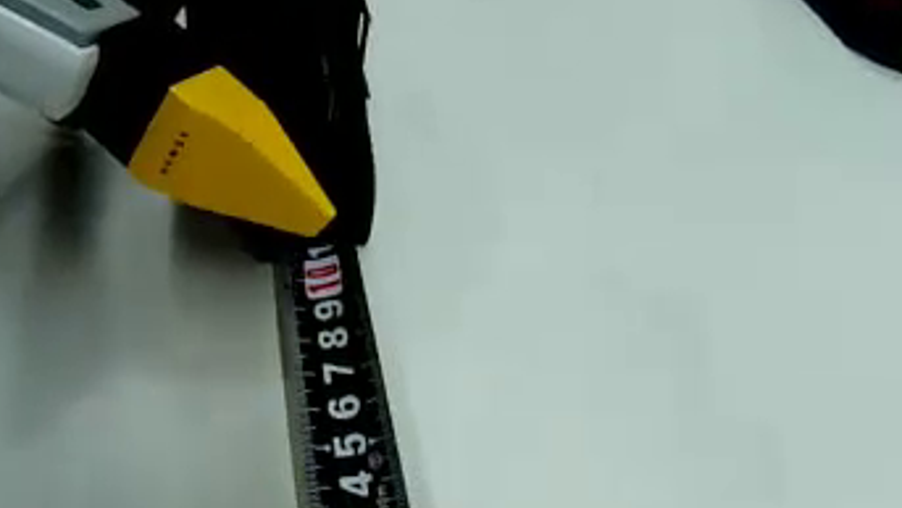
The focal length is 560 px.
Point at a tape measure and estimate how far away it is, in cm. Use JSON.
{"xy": [353, 493], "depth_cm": 11.8}
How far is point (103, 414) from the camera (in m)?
0.148
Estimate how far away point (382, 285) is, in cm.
16.6
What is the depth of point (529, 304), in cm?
16.2
